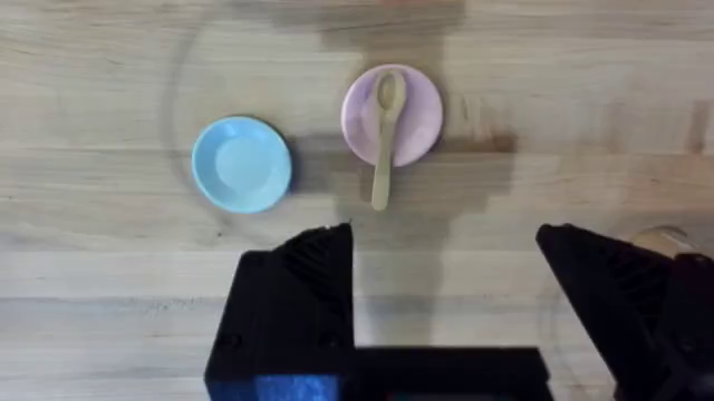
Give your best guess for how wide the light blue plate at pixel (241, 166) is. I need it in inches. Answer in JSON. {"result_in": 3.0}
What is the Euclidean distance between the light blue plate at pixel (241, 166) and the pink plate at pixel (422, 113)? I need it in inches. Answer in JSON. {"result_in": 5.9}
